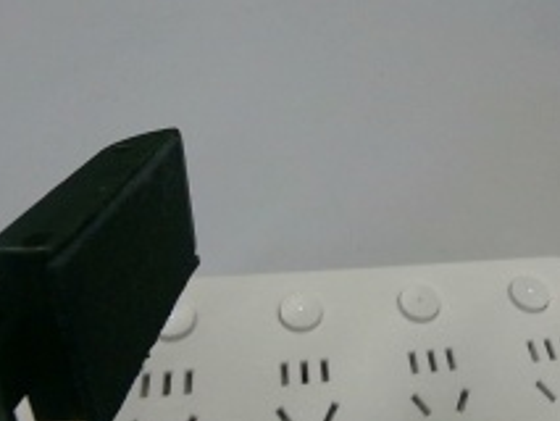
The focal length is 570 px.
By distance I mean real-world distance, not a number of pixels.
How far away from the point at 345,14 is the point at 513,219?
201mm

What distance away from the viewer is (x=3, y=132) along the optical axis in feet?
1.028

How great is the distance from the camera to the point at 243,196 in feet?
0.916

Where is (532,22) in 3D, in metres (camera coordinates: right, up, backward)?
(0.183, 0.137, -0.385)

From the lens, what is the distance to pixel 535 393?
0.176 meters

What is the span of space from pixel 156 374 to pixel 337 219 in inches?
4.44

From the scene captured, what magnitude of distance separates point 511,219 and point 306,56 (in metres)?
0.167

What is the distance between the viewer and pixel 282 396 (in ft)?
0.595

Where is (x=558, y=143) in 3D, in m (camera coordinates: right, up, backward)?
(0.157, 0.038, -0.300)

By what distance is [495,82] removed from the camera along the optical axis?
338mm

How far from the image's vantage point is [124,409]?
0.182 metres

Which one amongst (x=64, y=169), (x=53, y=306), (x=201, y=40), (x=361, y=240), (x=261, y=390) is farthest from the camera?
(x=201, y=40)

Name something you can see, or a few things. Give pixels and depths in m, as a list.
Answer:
- power strip (414, 377): 0.182 m

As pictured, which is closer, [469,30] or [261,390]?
[261,390]

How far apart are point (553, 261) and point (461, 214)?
0.064 metres

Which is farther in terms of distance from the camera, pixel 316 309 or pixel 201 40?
pixel 201 40

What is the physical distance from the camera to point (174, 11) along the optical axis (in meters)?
0.389

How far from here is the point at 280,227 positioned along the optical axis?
265 mm
